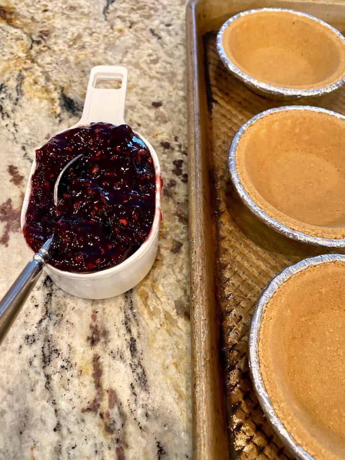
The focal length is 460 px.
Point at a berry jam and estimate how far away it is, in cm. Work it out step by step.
Location: (91, 197)
Opposite edges: (68, 270), (115, 127)
Span in the image = √((115 − 68)² + (270 − 127)²) = 151 px
Physical span ≈ 9.1 cm
Distance = focal length × physical span ÷ span in the image = 460 × 9.1 ÷ 151 = 27.7 cm
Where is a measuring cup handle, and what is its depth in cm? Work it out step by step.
Location: (105, 96)
Opposite edges: (99, 121), (112, 65)
Span in the image = √((112 − 99)² + (121 − 65)²) = 57 px
Physical span ≈ 4.2 cm
Distance = focal length × physical span ÷ span in the image = 460 × 4.2 ÷ 57 = 33.9 cm
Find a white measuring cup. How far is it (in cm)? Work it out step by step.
Location: (147, 251)
Opposite edges: (106, 297), (108, 67)
Span in the image = √((108 − 106)² + (297 − 67)²) = 230 px
Physical span ≈ 14.8 cm
Distance = focal length × physical span ÷ span in the image = 460 × 14.8 ÷ 230 = 29.6 cm
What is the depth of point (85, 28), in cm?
47.1
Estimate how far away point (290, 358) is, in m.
0.289
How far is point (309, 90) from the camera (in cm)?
38.7
